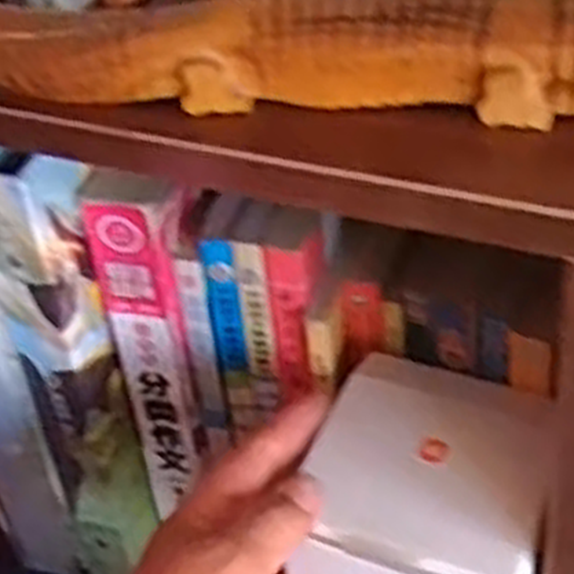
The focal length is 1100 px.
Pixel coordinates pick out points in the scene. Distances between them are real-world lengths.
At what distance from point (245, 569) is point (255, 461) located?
61mm

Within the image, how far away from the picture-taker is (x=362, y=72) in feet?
1.089

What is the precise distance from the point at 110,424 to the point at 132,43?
240 mm

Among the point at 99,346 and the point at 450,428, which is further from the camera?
the point at 99,346

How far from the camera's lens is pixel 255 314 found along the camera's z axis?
19.31 inches

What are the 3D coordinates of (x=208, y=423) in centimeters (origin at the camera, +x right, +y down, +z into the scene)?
(-3.8, 6.6, 53.7)

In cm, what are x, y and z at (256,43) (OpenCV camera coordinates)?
(-0.9, -7.4, 33.4)

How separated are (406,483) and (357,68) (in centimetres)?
17.9

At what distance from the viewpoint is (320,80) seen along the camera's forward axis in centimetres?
33.6

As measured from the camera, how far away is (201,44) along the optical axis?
13.41 inches

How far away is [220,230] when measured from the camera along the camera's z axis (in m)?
0.470

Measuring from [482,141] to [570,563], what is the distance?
16.4cm

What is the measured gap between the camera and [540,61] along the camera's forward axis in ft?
1.032

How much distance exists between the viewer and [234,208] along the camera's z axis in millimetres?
474

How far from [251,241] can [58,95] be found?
5.16 inches

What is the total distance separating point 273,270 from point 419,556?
132 millimetres

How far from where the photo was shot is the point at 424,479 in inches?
17.06

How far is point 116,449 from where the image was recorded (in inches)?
21.58

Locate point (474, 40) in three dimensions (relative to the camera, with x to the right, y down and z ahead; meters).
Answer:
(0.055, -0.073, 0.321)
